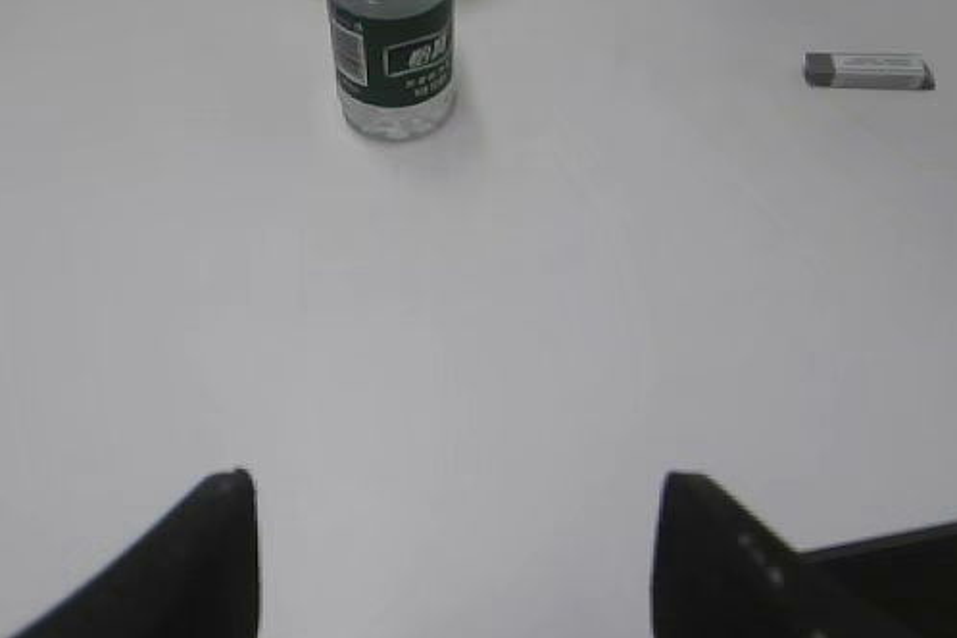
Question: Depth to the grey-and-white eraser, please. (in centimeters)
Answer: 49 centimeters

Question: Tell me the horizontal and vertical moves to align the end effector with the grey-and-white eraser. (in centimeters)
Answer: 20 centimeters to the right and 0 centimeters up

